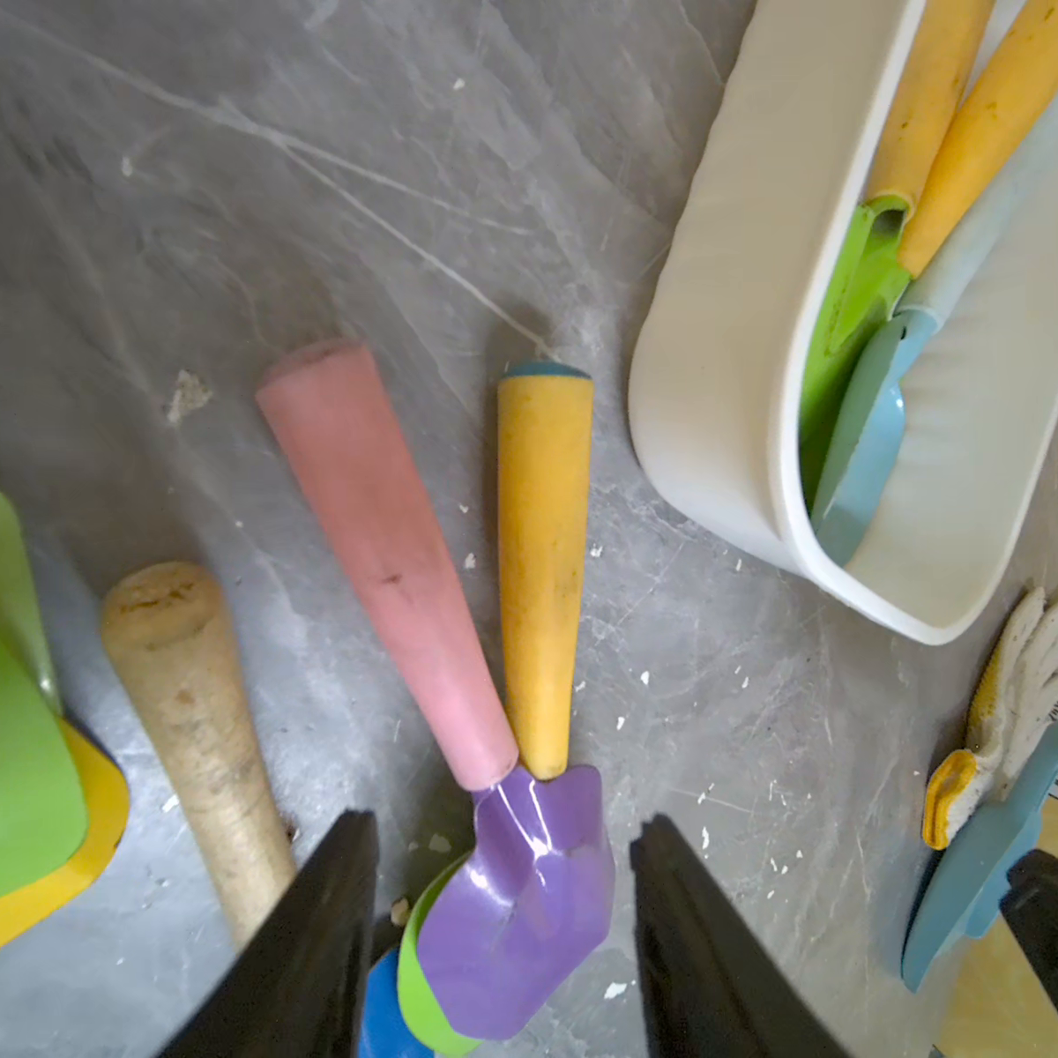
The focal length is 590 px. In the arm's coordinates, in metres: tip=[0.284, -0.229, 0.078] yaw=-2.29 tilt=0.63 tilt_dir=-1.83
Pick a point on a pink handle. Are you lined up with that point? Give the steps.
Pink handle: pixel (385, 569)
Spot straight below the gripper: (341, 670)
Offset right in the picture ≈ 0.001 m
Offset up in the picture ≈ 0.033 m
Picture right, in the arm's axes = (cos(yaw), sin(yaw)) = (cos(-2.29), sin(-2.29)) = (-0.659, -0.752)
Picture up, in the arm's axes = (-sin(yaw), cos(yaw)) = (0.752, -0.659)
Move = offset right · picture right + offset up · picture up = 0.001 · (-0.659, -0.752) + 0.033 · (0.752, -0.659) = (0.024, -0.022) m
Goal = tip + move = (0.284, -0.229) + (0.024, -0.022) = (0.308, -0.251) m
Length of the move = √(0.024² + (-0.022)²) = 0.033 m
Lined up (within 0.02 m)? 0.033 ≥ 0.02, so no
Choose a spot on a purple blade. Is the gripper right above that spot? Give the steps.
Purple blade: pixel (512, 918)
Spot straight below the gripper: (341, 670)
Offset right in the picture ≈ 0.031 m
Offset up in the picture ≈ -0.061 m
Picture right, in the arm's axes = (cos(yaw), sin(yaw)) = (cos(-2.29), sin(-2.29)) = (-0.659, -0.752)
Picture up, in the arm's axes = (-sin(yaw), cos(yaw)) = (0.752, -0.659)
Move = offset right · picture right + offset up · picture up = 0.031 · (-0.659, -0.752) + (-0.061) · (0.752, -0.659) = (-0.066, 0.017) m
Goal = tip + move = (0.284, -0.229) + (-0.066, 0.017) = (0.218, -0.212) m
Length of the move = √((-0.066)² + 0.017²) = 0.068 m
Lined up (within 0.02 m)? 0.068 ≥ 0.02, so no
